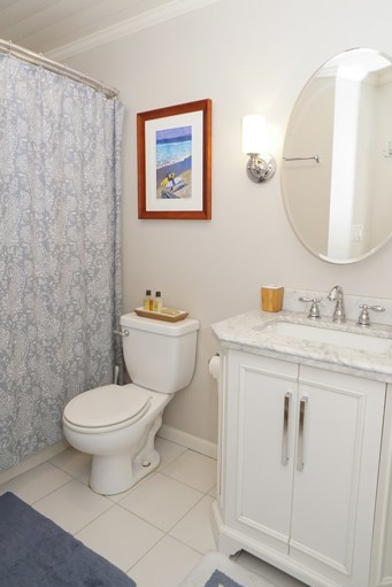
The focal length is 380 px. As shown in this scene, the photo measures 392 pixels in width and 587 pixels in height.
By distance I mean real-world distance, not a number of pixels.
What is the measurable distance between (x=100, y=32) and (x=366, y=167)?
177cm

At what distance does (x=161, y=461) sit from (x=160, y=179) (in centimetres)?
159

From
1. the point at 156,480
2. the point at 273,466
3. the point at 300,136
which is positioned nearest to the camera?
the point at 273,466

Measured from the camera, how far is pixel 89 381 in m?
2.23

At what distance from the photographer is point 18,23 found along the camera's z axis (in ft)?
7.04

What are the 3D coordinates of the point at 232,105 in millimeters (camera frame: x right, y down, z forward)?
(180, -929, 1823)

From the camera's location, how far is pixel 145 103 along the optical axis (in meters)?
2.13

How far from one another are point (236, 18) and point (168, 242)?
115cm

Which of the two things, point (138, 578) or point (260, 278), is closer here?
point (138, 578)

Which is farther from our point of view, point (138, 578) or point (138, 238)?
point (138, 238)

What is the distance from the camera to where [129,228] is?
2.35 meters

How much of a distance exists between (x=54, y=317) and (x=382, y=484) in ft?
5.29

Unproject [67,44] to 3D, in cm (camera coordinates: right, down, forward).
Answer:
(-84, -162, 238)

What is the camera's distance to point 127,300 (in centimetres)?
245

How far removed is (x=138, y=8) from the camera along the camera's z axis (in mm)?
1956

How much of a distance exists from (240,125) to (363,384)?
1307 mm

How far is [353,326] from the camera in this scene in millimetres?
1552

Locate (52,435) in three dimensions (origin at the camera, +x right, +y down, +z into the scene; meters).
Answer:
(-0.78, 0.77, 2.05)

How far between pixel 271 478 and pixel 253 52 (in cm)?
183

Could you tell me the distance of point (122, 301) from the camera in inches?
96.9

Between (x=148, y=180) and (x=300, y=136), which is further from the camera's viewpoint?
(x=148, y=180)

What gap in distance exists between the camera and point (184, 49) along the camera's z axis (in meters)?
1.93

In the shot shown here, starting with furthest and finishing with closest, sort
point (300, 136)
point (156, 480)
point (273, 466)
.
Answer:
point (156, 480), point (300, 136), point (273, 466)
